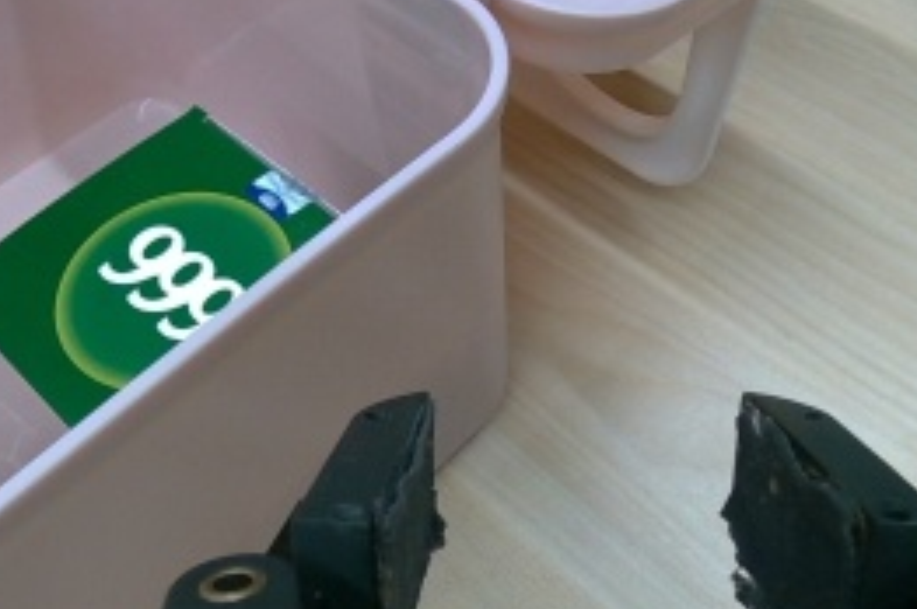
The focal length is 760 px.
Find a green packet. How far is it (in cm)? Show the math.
Pixel: (120, 267)
Endpoints: (8, 355), (263, 159)
Span in pixels = √((263 - 8)² + (355 - 159)²) = 322 px
Physical span ≈ 7.3 cm
Distance from the camera = focal length · physical span / span in pixels = 760 · 7.3 / 322 = 17.2 cm
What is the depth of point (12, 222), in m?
0.275
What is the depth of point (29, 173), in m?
0.284
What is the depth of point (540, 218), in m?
0.274
